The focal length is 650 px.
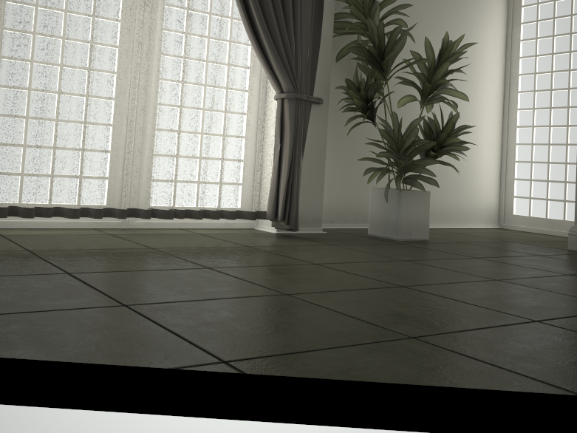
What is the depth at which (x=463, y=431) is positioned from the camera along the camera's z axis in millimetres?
1529

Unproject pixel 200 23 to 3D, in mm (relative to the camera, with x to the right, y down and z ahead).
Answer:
(-559, -1223, 4023)

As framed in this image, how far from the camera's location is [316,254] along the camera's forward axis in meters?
3.60

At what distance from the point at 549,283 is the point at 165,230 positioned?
2313 mm

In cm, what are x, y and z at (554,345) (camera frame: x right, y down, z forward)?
(76, 36, 195)

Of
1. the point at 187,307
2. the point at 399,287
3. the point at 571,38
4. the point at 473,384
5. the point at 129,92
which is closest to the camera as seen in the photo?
the point at 473,384

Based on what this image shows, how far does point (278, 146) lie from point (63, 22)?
60.6 inches

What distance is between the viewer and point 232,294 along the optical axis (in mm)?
2353

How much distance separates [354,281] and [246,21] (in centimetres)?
201

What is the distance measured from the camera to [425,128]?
4734mm

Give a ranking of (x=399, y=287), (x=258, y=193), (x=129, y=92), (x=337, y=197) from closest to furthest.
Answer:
(x=399, y=287)
(x=129, y=92)
(x=258, y=193)
(x=337, y=197)

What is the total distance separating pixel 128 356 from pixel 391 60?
11.6 ft

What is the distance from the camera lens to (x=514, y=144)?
6.36m

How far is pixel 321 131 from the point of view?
476 cm

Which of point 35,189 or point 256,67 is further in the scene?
point 256,67

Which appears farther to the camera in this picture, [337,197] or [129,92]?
[337,197]

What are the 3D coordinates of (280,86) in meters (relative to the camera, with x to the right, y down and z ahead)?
(-0.05, -0.85, 4.22)

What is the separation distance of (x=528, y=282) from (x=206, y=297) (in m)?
1.62

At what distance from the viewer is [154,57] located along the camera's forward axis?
3.91 m

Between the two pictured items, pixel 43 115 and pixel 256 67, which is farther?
pixel 256 67

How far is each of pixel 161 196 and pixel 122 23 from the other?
3.54 ft

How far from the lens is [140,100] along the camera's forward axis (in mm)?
3905

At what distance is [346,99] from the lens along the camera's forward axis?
15.7 ft
